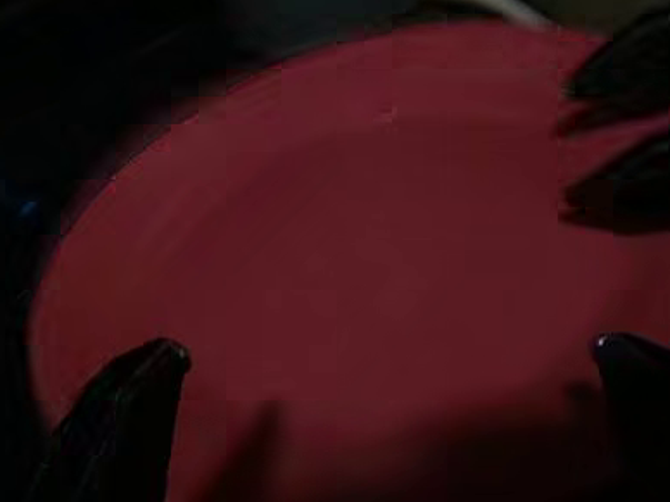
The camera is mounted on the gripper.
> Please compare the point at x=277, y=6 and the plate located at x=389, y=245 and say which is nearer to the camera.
plate located at x=389, y=245
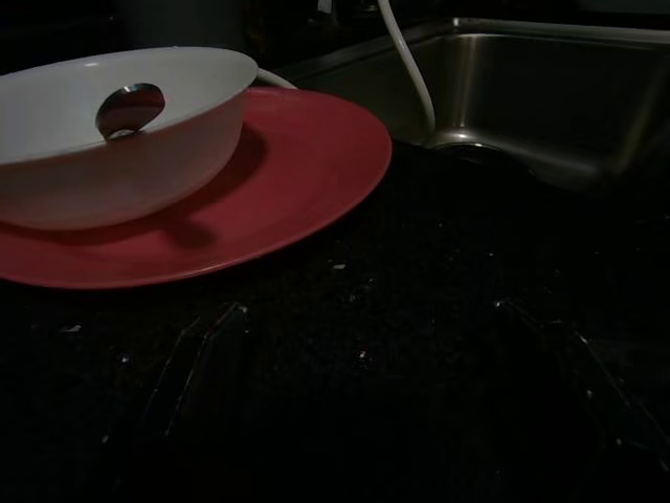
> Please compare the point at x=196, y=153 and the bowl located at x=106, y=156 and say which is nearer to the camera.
bowl located at x=106, y=156
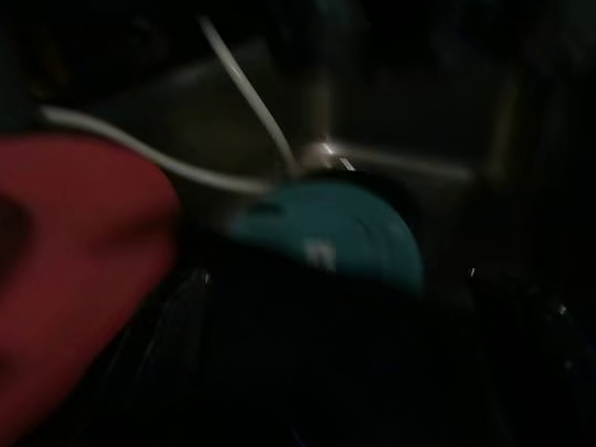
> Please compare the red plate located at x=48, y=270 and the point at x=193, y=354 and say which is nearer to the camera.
point at x=193, y=354
